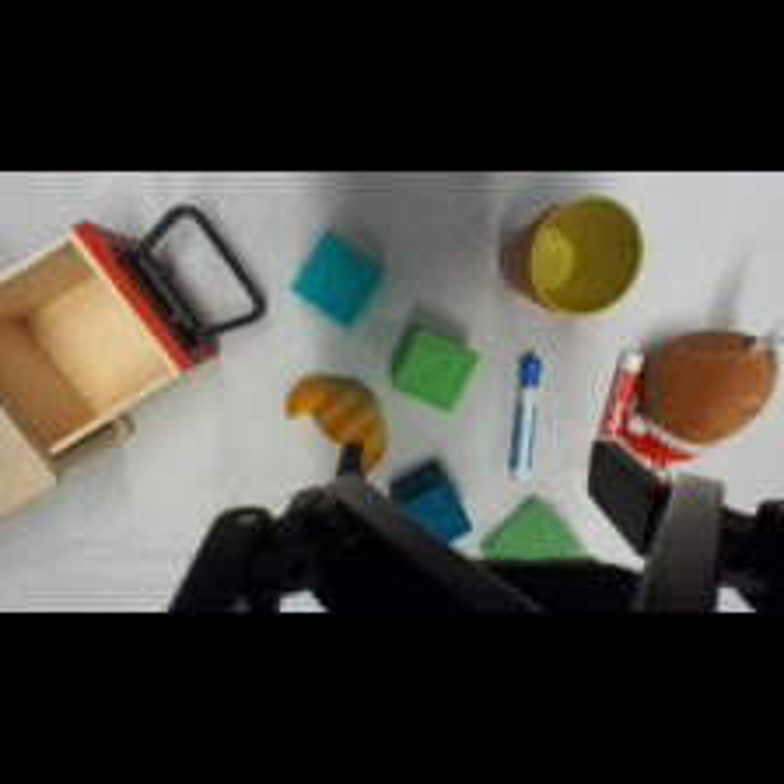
Query: I'm wondering whether the green cube near (432, 369) is less wide than 2.6 centimeters. Return JSON.
Result: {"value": false}
Query: For this image, determine the depth of the handle near (145, 260). In centimeters, please. Return JSON.
Result: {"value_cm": 32.9}
Query: Checking: how far is the orange pastry-shaped toy near (348, 411) from my camera right now in centimeters? Return JSON.
Result: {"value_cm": 38.9}
